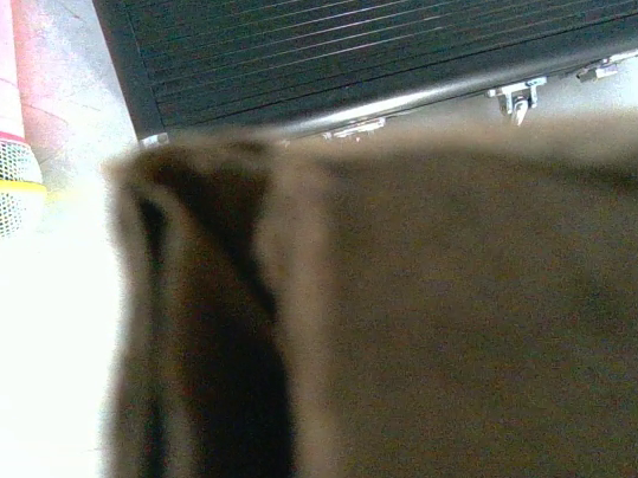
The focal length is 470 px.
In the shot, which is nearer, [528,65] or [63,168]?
[528,65]

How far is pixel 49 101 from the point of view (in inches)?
9.86

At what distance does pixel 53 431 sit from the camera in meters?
0.267

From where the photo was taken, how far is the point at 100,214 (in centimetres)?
25.9

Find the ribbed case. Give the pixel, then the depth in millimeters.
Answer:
(393, 36), 207 millimeters

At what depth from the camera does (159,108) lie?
0.197 meters

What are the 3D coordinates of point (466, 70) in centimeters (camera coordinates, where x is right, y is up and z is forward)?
(6.9, 7.8, 21.5)

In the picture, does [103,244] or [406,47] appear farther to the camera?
[103,244]

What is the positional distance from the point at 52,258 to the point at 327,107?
17.4 centimetres

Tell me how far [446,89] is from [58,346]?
250mm

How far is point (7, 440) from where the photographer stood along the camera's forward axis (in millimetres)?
264

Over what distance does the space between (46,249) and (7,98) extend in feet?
0.262

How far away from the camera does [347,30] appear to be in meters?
0.204

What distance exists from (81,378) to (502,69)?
11.01 inches

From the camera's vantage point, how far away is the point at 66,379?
0.265 m

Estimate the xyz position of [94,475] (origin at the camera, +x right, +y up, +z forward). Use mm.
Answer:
(-134, -140, 273)

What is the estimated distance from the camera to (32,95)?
0.817ft

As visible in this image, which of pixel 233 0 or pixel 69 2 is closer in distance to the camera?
pixel 233 0
